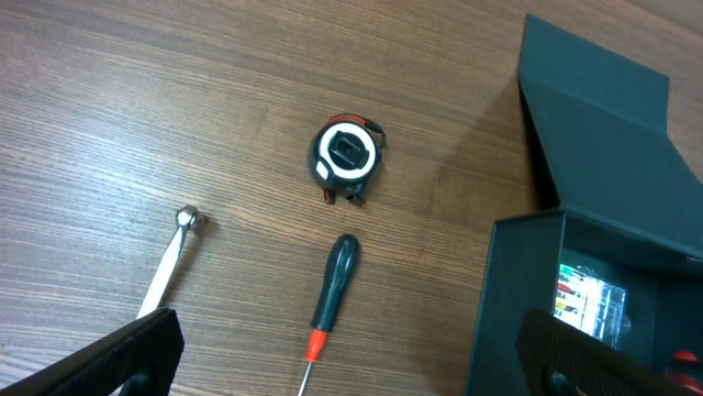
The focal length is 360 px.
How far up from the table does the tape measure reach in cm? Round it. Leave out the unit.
4
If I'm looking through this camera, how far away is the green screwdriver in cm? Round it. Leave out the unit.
28
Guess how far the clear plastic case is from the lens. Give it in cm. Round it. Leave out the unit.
34
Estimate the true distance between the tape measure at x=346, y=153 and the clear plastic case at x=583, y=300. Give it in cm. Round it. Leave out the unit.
27
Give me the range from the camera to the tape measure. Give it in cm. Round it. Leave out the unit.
28
